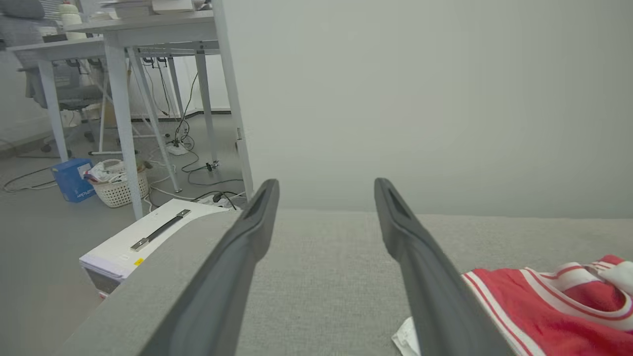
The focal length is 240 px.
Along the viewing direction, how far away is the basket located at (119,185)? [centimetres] Somewhere near 111.9 centimetres.
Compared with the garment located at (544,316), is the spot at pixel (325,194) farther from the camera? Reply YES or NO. YES.
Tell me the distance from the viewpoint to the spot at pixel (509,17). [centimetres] Roughly 45.2 centimetres.
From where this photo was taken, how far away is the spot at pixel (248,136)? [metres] I'd estimate 0.664 metres.
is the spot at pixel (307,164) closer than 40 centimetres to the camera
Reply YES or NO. NO.
